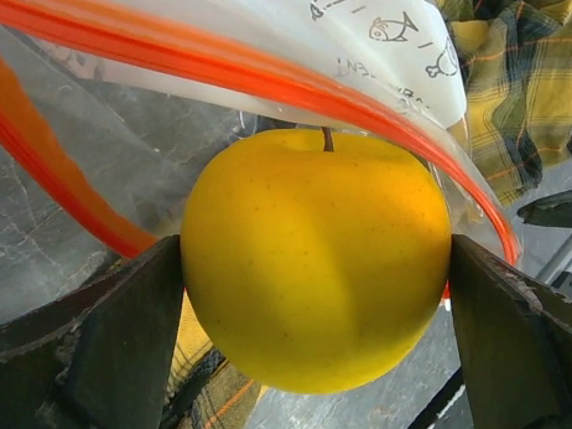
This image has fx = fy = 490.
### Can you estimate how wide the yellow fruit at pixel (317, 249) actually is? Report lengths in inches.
about 3 inches

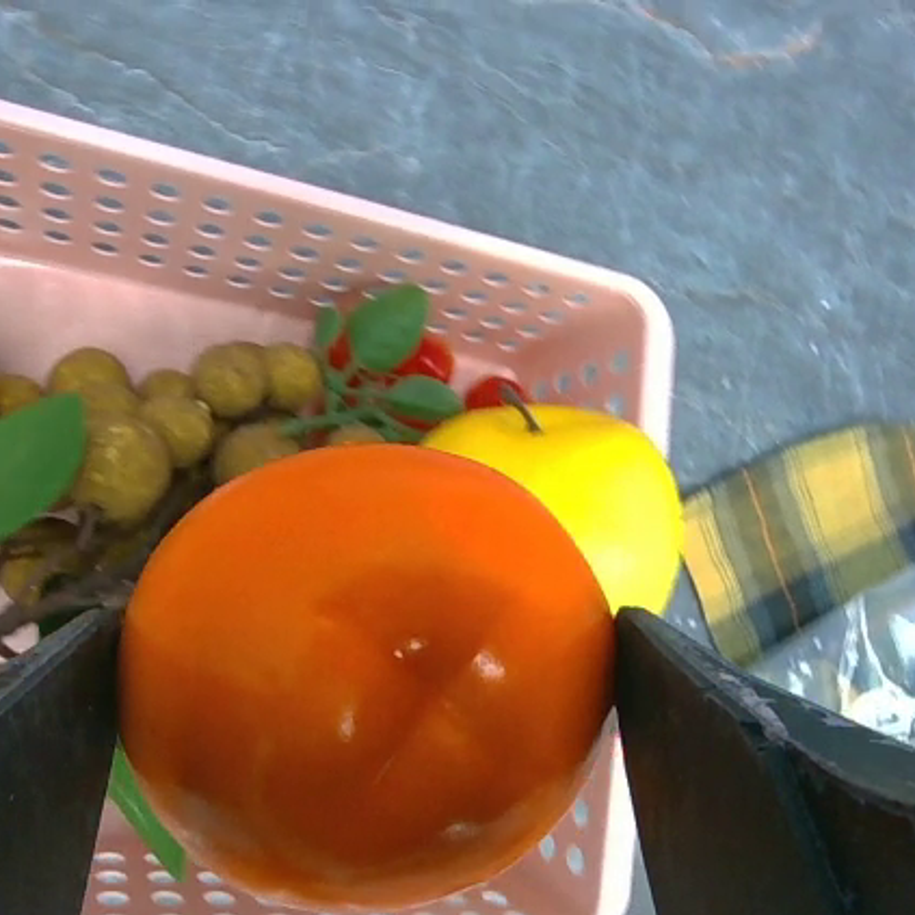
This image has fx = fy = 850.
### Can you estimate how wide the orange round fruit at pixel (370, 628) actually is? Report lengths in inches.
about 3 inches

